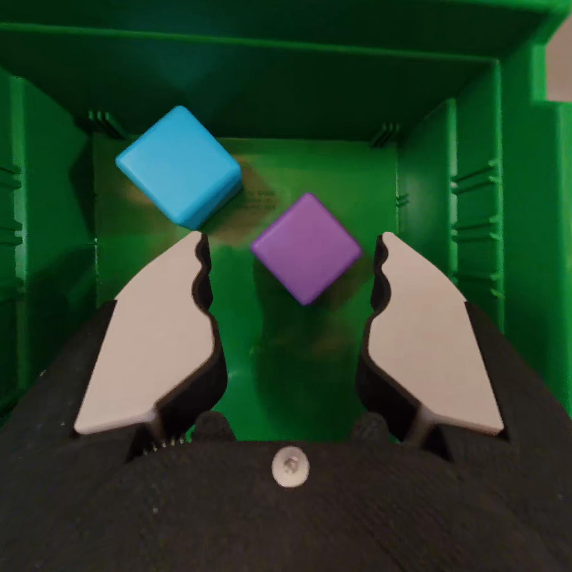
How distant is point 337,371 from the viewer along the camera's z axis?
0.20m

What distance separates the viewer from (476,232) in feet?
0.43

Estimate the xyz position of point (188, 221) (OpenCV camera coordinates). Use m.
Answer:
(-0.047, -0.032, 0.149)

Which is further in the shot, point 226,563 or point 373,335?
point 373,335

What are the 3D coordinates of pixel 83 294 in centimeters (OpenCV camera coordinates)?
(-10.9, 0.3, 17.1)

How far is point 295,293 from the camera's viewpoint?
15.0cm

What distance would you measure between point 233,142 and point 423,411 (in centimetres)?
17.2

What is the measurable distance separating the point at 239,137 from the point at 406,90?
0.314ft

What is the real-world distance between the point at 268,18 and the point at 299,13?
11 millimetres

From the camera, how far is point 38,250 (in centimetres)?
13.9

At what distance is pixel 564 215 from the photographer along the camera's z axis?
0.317 ft

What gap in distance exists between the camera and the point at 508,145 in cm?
11.3

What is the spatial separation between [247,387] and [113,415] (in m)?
0.14

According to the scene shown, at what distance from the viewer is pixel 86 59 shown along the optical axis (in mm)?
115

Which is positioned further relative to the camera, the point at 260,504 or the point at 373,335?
the point at 373,335

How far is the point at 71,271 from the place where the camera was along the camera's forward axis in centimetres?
16.1

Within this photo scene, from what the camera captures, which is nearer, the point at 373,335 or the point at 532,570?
the point at 532,570

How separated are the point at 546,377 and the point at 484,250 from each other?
52mm

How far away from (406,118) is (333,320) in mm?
124

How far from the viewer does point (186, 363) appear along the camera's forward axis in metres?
0.07

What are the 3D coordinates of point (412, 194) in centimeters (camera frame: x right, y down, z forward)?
(7.5, -5.5, 17.5)
